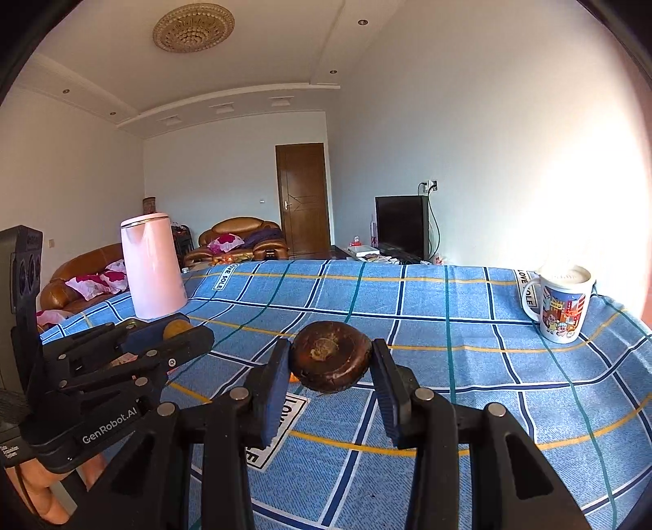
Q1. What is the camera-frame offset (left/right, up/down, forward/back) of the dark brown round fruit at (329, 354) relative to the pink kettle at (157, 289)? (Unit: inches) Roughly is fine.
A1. 14 inches right / 1 inch down / 13 inches back

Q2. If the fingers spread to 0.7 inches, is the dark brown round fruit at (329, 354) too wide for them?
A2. yep

